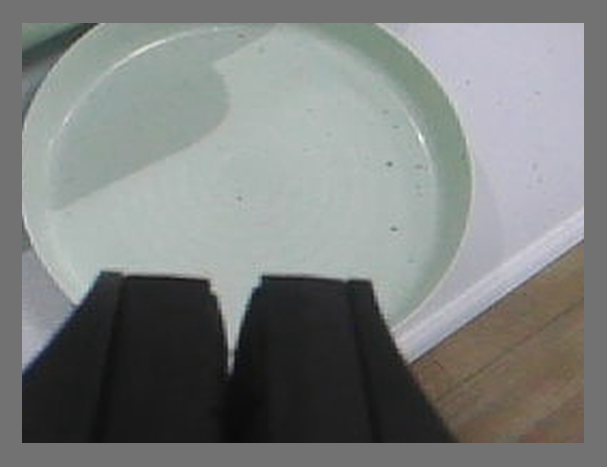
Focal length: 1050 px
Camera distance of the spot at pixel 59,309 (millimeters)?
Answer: ~409 millimeters
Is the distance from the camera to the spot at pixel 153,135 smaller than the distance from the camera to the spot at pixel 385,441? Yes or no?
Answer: No
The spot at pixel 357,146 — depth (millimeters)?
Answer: ~451 millimeters
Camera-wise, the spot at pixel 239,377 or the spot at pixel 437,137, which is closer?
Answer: The spot at pixel 239,377
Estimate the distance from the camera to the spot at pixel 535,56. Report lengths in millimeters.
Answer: ~491 millimeters
